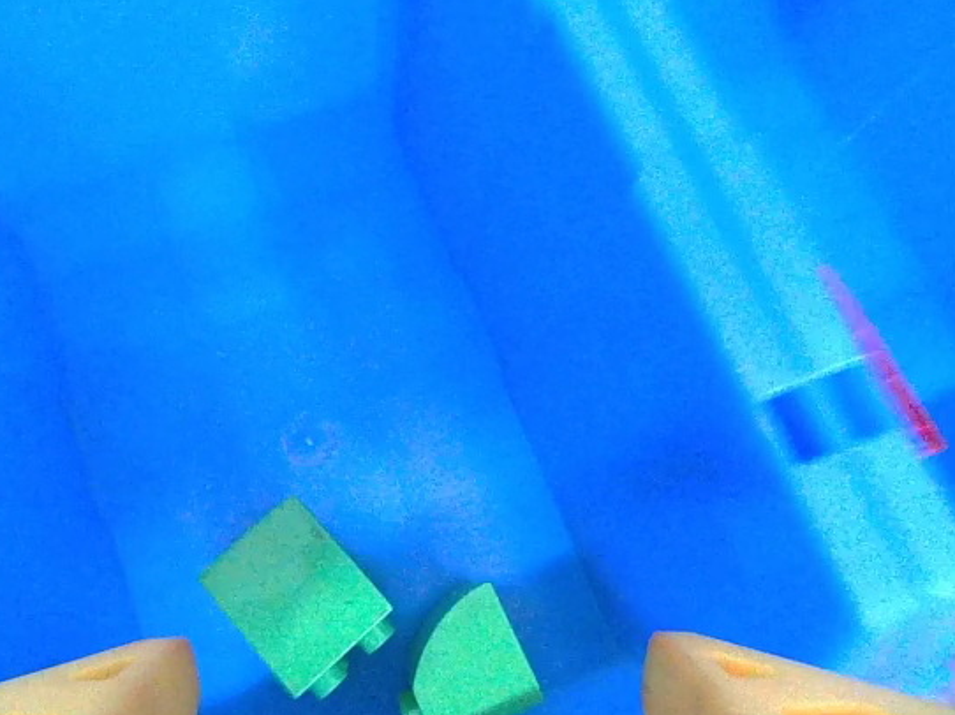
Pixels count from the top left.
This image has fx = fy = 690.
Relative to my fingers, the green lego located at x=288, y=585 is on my left.
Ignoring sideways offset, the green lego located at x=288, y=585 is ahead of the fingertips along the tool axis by 0.065 metres.
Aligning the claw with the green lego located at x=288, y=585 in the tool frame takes 0.031 metres left and 0.039 metres down.
